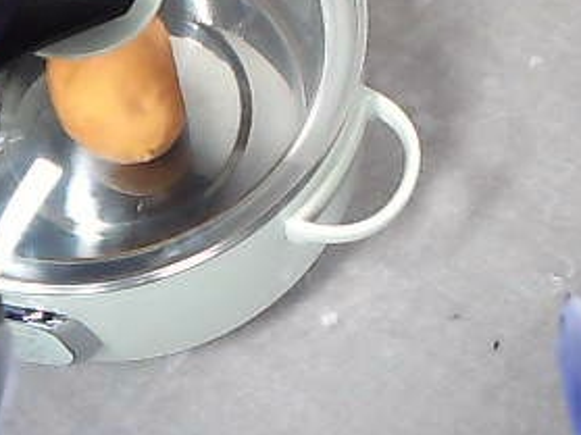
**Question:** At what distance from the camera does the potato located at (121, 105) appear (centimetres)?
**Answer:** ~42.3 centimetres

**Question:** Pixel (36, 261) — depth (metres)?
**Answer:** ~0.371 metres

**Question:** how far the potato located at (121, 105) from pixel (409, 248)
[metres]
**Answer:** ~0.175 metres

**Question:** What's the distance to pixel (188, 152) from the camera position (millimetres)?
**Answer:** ~477 millimetres

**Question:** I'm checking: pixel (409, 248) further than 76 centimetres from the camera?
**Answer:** no

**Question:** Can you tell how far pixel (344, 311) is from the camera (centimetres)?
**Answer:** ~49.3 centimetres

